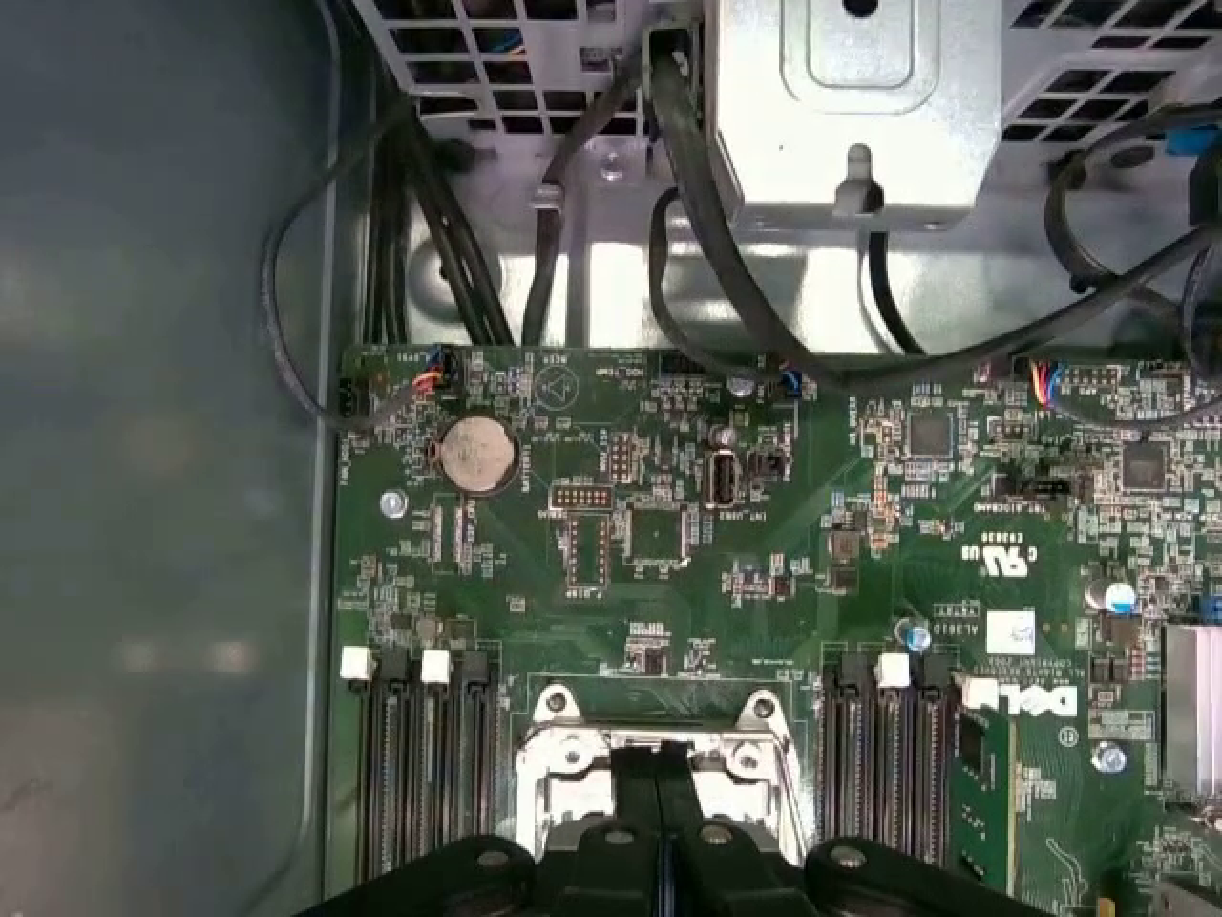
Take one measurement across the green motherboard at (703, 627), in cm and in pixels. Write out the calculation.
Real size ≈ 22.5 cm
Edges: (334, 618), (1165, 640)
Size in the image = √((1165 - 334)² + (640 - 618)²) = 831 px
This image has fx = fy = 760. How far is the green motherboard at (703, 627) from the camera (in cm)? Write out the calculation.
Depth = focal length · real size / size in the image = 760 · 22.5 / 831 = 20.6 cm
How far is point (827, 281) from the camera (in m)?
0.221
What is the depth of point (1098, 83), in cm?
18.2
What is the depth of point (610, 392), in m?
0.208
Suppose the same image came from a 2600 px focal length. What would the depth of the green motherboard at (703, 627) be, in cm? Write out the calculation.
Depth = focal length · real size / size in the image = 2600 · 22.5 / 831 = 70.4 cm
